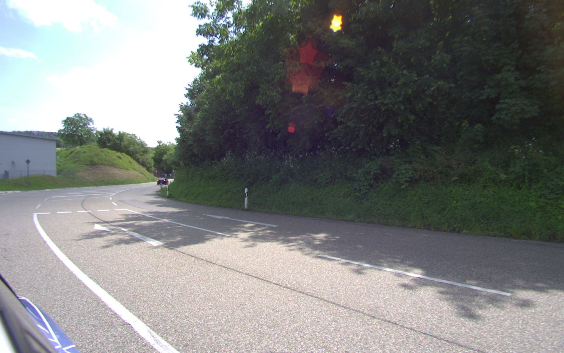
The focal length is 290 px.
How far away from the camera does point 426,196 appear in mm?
9977

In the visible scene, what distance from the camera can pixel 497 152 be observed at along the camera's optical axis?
10063 mm

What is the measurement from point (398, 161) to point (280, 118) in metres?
6.62

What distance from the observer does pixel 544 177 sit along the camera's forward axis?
8493mm

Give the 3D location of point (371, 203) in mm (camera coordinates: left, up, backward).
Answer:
(-3445, -983, -10726)

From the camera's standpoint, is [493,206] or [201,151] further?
[201,151]

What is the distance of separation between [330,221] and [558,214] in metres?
6.00

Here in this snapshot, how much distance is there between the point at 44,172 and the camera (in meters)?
43.0

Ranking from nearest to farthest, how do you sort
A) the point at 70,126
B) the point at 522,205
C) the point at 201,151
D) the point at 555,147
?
the point at 522,205 < the point at 555,147 < the point at 201,151 < the point at 70,126

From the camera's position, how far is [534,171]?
8701 mm

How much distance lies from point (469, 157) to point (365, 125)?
3977 millimetres

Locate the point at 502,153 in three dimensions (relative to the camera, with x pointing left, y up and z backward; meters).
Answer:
(-7.25, 0.68, -9.45)

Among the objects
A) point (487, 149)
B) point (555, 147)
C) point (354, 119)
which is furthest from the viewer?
point (354, 119)

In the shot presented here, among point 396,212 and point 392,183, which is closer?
point 396,212

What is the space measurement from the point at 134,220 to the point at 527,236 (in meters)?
11.8

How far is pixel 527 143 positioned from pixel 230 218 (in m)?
10.4

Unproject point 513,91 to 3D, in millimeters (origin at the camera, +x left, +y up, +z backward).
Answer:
(-7729, 2677, -9613)

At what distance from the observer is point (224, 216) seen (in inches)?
459

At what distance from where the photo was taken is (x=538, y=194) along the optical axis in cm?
817

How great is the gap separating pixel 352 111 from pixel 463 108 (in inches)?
176

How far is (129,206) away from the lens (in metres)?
17.8

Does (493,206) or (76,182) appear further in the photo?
(76,182)

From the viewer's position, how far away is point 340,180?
12.9 meters
